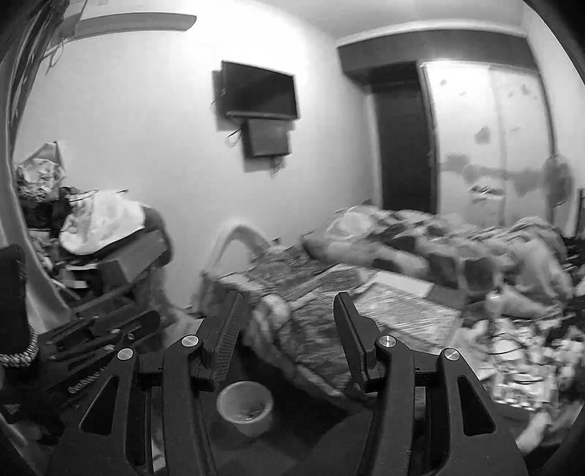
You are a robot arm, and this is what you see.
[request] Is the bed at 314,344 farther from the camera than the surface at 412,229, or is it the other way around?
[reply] the surface at 412,229
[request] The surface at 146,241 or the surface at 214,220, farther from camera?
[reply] the surface at 214,220
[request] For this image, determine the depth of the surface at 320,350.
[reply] about 22.0 inches
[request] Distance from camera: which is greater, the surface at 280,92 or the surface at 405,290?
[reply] the surface at 280,92
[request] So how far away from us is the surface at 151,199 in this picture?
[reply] about 43.5 inches
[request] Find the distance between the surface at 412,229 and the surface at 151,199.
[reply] about 55.0 inches
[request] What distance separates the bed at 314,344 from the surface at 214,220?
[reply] about 43.7 inches
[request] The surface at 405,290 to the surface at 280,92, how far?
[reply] about 65.4 inches
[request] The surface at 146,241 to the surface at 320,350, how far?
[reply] about 27.6 inches
